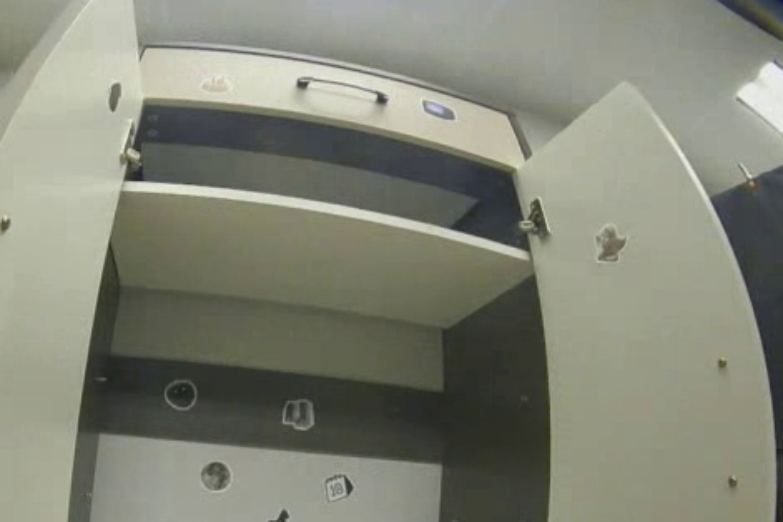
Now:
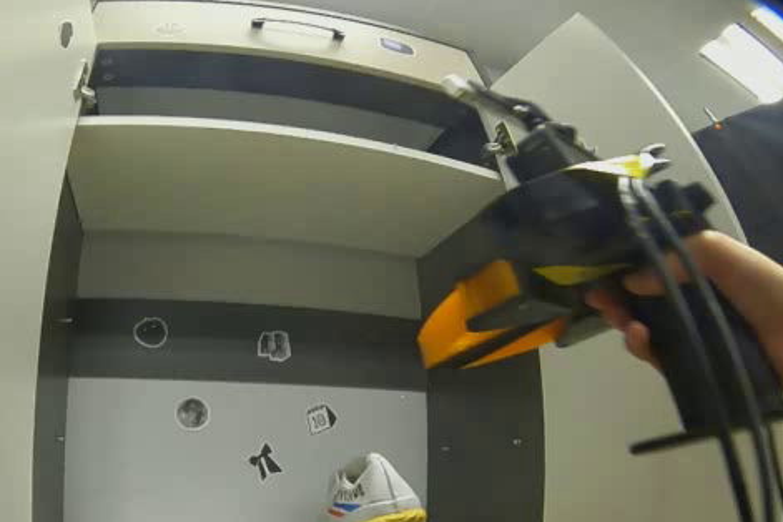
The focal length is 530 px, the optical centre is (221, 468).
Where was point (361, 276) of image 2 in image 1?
[387, 346]
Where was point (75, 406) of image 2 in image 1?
[103, 464]
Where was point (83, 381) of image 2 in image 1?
[113, 439]
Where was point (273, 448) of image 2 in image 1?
[290, 513]
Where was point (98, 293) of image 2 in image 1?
[133, 352]
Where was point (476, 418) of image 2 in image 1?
[487, 493]
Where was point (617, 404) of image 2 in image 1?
[617, 498]
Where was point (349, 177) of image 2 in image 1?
[383, 253]
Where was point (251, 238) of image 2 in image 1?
[284, 304]
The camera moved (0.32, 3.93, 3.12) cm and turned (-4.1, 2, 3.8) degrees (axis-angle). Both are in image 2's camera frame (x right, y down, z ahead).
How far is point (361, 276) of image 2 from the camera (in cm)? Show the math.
Same point in image 1: (387, 346)
Lens distortion: too large to triangulate
Depth ~ 68.1 cm
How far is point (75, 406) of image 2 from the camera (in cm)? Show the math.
Same point in image 1: (103, 464)
Lens distortion: too large to triangulate
Depth ~ 65.1 cm
